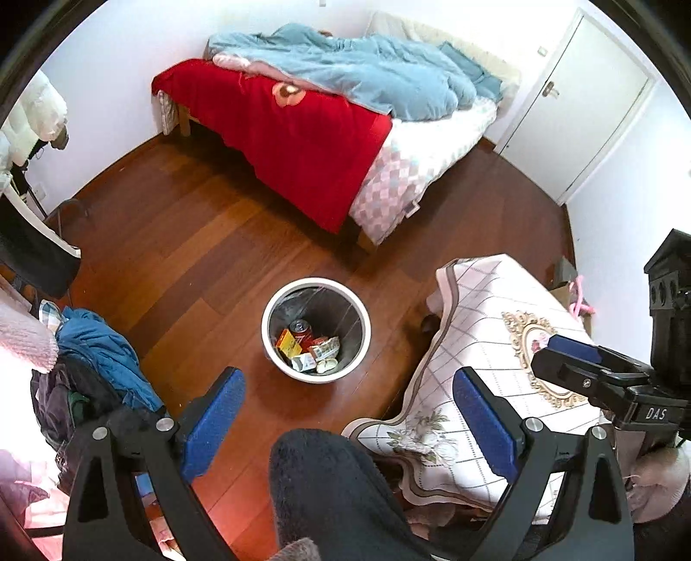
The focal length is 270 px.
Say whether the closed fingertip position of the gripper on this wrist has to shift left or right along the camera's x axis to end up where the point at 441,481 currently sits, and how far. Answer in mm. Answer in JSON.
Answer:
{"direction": "right", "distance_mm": 154}

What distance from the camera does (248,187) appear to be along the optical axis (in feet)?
3.517

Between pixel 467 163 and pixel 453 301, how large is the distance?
1559mm

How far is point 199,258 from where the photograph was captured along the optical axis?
865 millimetres

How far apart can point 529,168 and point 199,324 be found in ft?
9.477

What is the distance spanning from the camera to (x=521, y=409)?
1.339 feet

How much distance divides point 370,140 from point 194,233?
0.738m

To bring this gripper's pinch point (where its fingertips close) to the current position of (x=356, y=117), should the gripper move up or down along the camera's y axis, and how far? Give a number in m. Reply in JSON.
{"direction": "up", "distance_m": 0.553}

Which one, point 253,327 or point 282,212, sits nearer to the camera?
point 253,327

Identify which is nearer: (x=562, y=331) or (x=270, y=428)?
(x=562, y=331)

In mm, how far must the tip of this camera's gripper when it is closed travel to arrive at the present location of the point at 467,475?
394

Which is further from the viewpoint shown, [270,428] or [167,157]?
[167,157]

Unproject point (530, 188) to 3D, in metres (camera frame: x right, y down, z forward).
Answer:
(1.721, -0.984, 1.909)

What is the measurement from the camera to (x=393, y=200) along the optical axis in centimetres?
71.5

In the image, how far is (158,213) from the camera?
0.907 m

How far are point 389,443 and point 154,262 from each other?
0.982 meters

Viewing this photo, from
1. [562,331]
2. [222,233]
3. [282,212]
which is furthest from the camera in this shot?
[282,212]

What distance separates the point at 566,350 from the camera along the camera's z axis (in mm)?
171

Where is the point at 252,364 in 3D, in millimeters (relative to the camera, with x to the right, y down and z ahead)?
(-288, 218, 750)

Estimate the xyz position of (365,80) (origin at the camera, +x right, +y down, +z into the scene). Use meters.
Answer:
(0.054, -0.659, 0.625)

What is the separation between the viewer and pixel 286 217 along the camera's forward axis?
1038 millimetres

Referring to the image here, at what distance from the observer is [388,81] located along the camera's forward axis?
0.638 meters

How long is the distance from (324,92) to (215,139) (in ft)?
2.929

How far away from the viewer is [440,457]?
34.4 centimetres

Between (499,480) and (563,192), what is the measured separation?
276.1 cm

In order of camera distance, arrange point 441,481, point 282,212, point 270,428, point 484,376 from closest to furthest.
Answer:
point 441,481 → point 484,376 → point 270,428 → point 282,212

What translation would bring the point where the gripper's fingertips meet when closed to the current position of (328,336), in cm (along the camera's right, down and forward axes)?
(-5.8, 9.6, 66.1)
